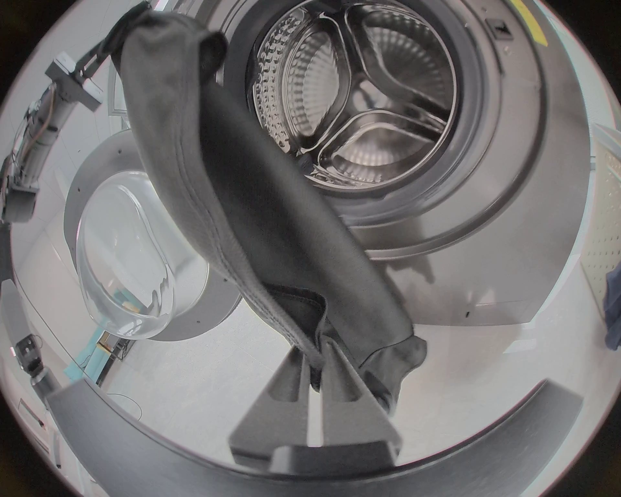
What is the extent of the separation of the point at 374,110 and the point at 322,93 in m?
0.14

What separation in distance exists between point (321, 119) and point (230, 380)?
880mm

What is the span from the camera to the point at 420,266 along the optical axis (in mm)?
220

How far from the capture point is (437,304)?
25.6 centimetres

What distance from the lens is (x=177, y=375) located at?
1.879 ft

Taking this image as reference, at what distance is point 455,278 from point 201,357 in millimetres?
966

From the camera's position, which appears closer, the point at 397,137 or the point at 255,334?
the point at 397,137

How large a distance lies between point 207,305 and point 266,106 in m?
0.41

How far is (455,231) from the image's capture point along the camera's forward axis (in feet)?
0.53

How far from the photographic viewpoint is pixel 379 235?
22.9 centimetres

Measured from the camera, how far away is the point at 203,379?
0.51 m

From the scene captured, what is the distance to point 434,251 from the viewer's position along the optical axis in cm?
19.3

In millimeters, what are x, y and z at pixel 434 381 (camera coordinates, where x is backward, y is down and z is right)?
(-226, 264, 244)

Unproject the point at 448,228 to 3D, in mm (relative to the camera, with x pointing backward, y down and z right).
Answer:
(-167, -24, 166)

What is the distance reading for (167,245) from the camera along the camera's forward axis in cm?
18.7

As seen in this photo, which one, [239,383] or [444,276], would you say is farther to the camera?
[239,383]

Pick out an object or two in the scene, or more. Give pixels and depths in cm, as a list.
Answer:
- drum (363, 110): 33.0 cm

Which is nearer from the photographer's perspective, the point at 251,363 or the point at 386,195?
the point at 386,195
